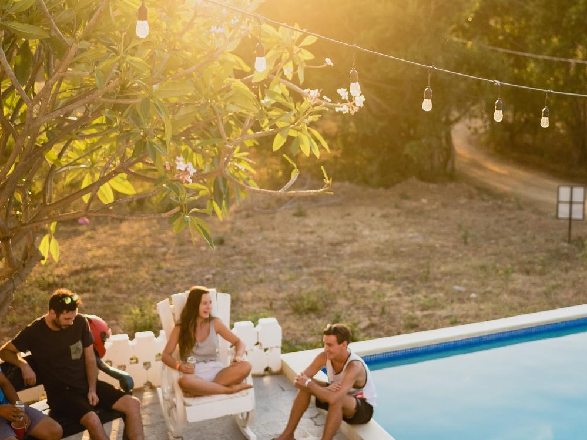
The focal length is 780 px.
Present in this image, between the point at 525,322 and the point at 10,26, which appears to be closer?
the point at 10,26

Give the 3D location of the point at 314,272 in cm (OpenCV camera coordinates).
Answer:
(32, 80, 1196)

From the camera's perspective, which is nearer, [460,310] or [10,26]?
[10,26]

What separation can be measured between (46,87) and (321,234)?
31.4ft

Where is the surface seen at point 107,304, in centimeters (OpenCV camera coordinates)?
(-233, 108, 1034)

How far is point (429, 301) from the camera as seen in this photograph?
10.3 meters

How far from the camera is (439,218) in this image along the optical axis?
16.2 metres

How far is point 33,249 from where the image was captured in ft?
19.9

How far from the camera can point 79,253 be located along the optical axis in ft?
42.9

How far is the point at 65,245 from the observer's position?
44.5 ft

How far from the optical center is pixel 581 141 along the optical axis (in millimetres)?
22621

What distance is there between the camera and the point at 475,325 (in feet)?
27.0

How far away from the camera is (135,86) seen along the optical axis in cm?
538

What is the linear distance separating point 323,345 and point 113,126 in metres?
3.90

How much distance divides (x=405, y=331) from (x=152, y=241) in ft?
19.8

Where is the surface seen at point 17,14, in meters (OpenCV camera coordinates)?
(-1.69, -1.27, 5.15)

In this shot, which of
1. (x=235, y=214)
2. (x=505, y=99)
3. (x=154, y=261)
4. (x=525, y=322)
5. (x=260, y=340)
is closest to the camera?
(x=260, y=340)

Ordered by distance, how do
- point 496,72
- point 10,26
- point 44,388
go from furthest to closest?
1. point 496,72
2. point 44,388
3. point 10,26

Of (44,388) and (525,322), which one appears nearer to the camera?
(44,388)

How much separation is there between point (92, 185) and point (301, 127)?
160 centimetres

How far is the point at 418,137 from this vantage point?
1982 centimetres

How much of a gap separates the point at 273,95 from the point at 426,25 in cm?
1391

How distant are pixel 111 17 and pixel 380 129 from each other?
1576cm
